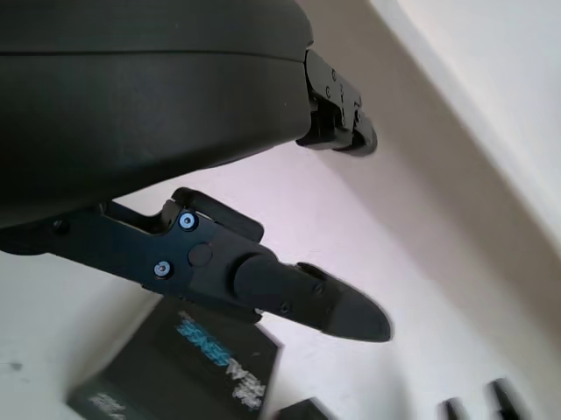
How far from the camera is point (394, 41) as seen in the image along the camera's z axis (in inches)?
12.09

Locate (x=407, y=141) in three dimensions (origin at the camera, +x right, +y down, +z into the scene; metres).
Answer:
(0.135, -0.068, 0.364)

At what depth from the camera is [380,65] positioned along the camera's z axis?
1.089ft

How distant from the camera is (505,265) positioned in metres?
0.398

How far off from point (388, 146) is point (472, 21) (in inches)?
5.22

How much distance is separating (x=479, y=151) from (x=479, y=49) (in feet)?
0.304

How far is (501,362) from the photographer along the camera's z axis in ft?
1.434

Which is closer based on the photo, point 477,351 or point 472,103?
point 472,103

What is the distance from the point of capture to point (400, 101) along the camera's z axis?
0.347m

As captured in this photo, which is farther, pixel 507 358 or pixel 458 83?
pixel 507 358

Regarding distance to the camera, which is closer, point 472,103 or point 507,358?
point 472,103

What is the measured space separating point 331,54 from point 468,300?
332 mm

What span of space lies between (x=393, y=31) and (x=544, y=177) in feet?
0.659

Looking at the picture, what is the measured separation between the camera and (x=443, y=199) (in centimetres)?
37.7

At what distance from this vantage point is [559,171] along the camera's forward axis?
32.8 cm

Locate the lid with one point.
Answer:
[188,372]

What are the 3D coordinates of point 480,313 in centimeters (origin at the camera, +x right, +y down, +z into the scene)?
(25.0, 13.6, 42.4)

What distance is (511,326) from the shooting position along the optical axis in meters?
0.429
